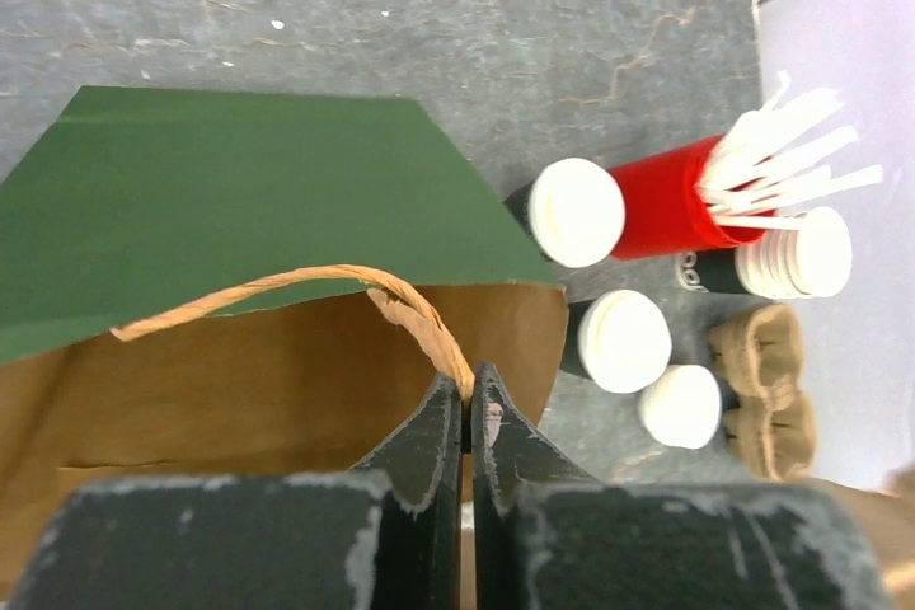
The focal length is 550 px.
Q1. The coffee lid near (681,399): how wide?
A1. Approximately 10 cm.

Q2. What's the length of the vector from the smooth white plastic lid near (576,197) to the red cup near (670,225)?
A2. Approximately 12 cm.

